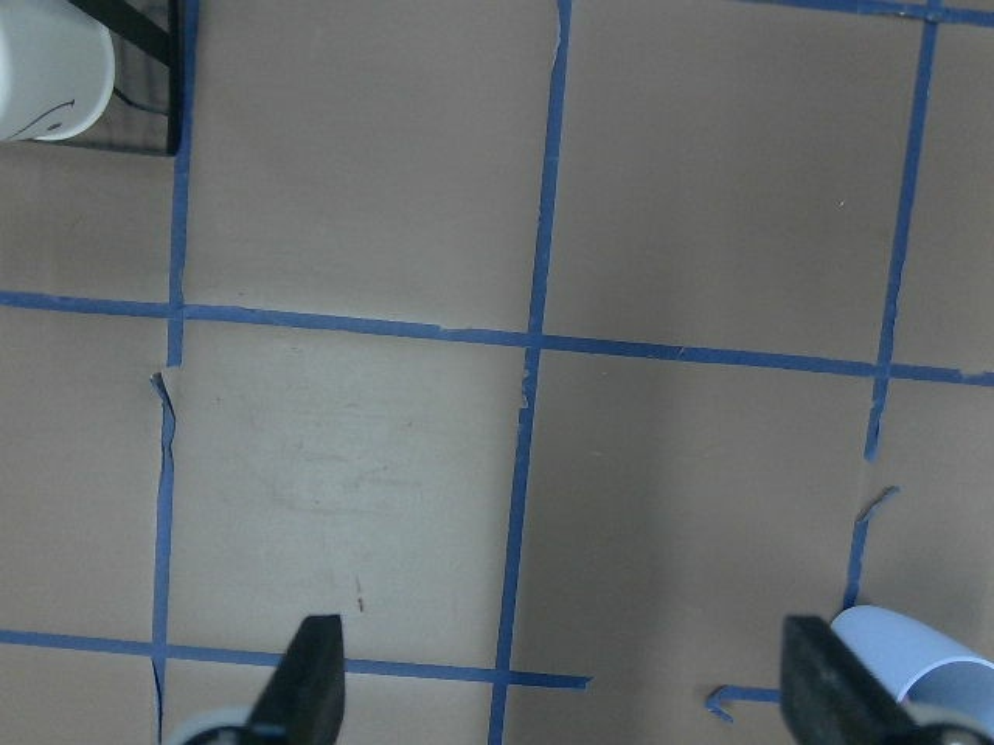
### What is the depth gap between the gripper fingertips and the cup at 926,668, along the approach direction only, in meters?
Looks like 0.231 m.

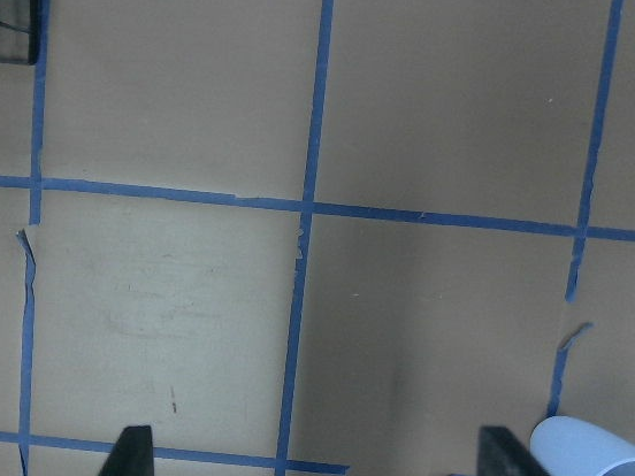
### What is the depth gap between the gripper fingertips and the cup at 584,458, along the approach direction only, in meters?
Looks like 0.234 m.

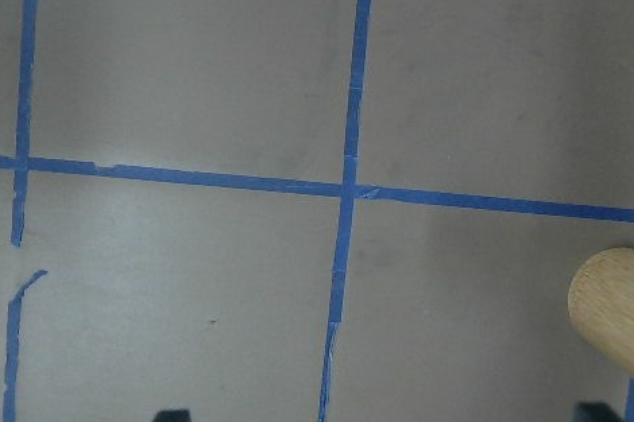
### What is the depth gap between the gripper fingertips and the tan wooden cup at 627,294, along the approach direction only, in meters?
Looks like 0.241 m.

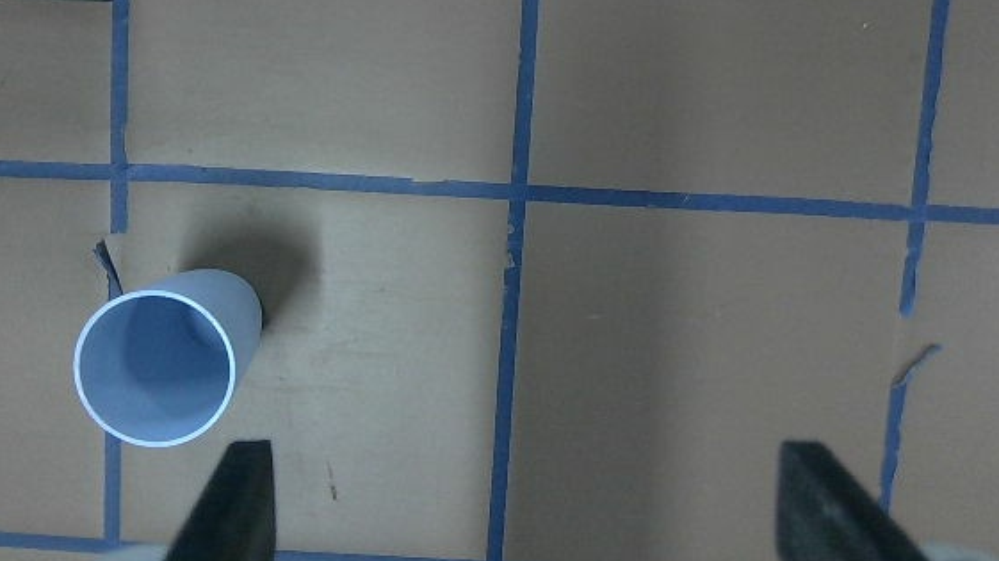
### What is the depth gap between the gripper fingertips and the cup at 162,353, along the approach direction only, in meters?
Looks like 0.308 m.

